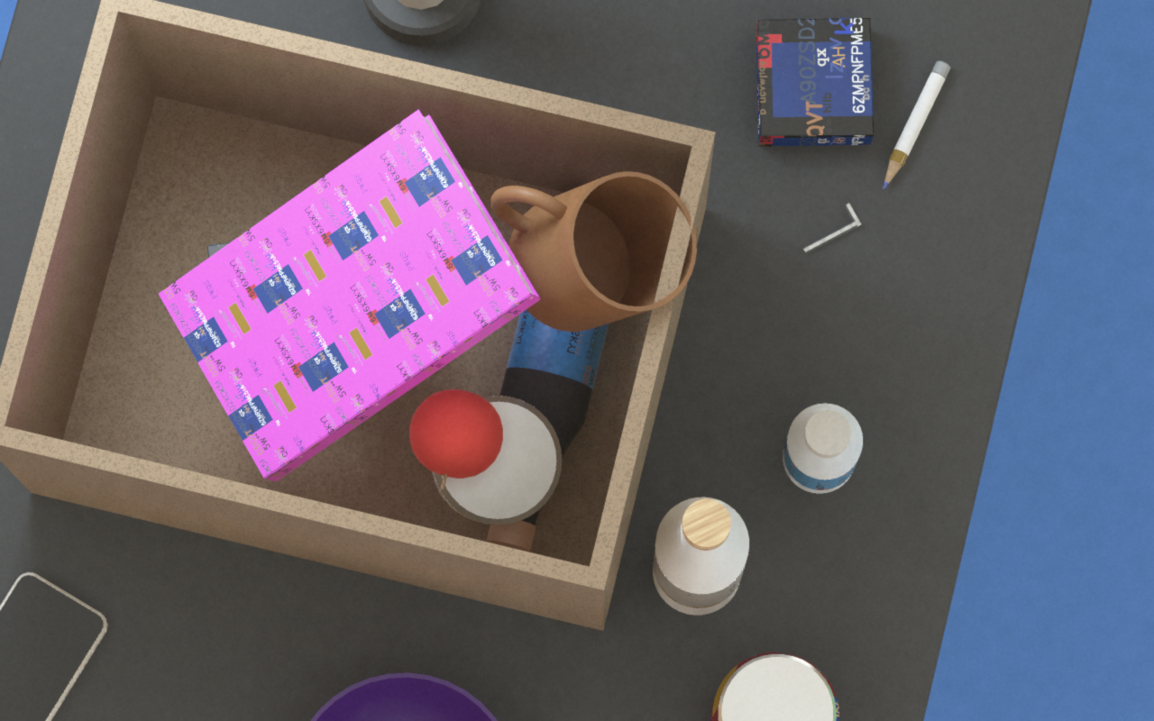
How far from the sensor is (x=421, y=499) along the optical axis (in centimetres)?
263.3

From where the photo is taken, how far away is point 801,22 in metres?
2.66

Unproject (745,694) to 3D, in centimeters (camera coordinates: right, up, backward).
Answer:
(10.9, -21.6, -251.3)

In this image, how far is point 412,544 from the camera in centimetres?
241.1

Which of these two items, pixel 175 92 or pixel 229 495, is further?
pixel 175 92

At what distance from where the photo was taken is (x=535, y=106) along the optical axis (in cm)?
245.9

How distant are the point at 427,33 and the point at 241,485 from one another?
40.4cm

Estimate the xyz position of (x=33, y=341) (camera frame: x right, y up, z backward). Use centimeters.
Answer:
(-34.3, 1.2, -245.3)

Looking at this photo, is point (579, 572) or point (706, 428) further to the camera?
point (706, 428)

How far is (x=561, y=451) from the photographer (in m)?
2.56

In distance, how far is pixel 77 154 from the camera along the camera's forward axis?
2455mm

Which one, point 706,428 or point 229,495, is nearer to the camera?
point 229,495

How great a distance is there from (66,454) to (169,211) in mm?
300

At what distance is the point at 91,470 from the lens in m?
2.43

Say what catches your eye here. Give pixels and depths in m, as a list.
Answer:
- book [348,296]: 2.462 m
- hex key [837,232]: 2.664 m

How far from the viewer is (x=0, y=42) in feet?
11.71

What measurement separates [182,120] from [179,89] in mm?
39

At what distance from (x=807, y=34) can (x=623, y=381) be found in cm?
27.0
